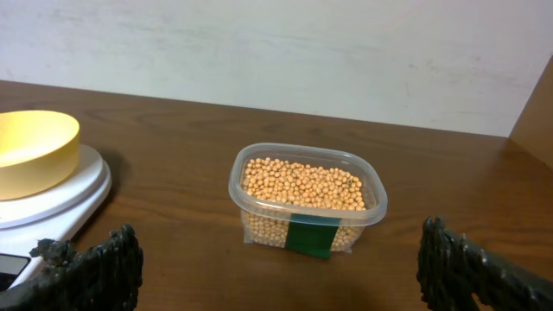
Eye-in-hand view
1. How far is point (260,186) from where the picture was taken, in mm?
~297 mm
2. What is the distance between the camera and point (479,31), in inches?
~21.1 in
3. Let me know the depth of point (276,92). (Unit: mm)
~599 mm
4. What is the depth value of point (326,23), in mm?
~531 mm
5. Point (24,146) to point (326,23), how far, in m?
~0.501 m
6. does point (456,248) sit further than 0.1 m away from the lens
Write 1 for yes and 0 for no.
0
